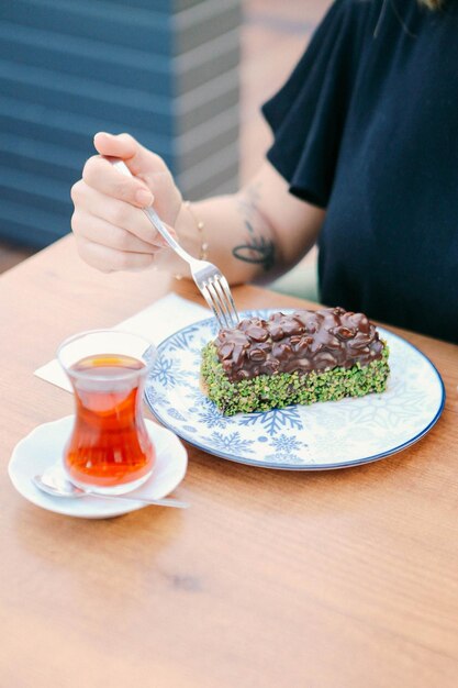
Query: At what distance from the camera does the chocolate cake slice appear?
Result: approximately 0.878 metres
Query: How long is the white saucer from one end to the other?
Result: approximately 0.104 metres
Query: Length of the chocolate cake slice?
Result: approximately 0.121 metres
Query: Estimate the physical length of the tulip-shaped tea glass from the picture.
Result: approximately 0.094 metres
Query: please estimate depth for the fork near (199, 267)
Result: approximately 0.982 metres
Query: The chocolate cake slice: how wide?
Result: approximately 0.058 metres
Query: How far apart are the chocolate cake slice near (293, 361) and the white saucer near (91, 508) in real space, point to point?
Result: approximately 0.182 metres
